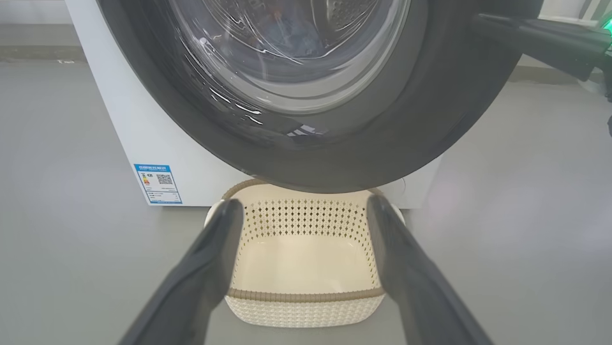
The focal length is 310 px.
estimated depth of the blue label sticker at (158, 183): 0.572 meters
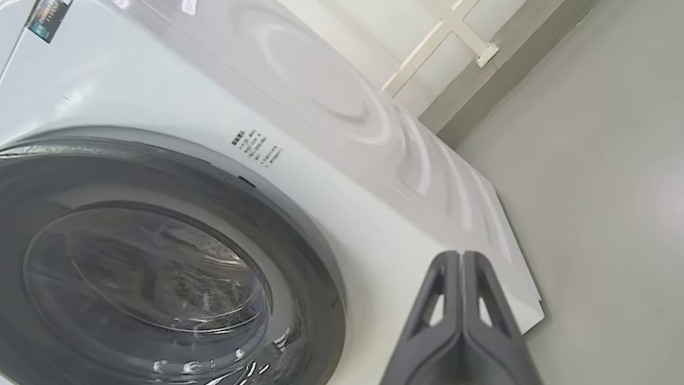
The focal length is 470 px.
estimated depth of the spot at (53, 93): 0.487 meters
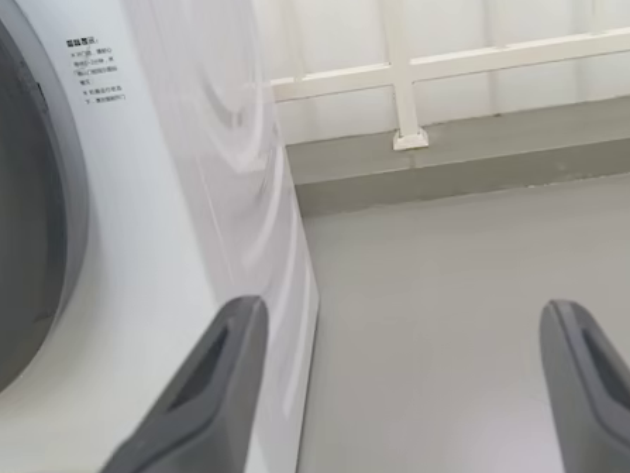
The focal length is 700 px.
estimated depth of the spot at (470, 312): 0.930 meters
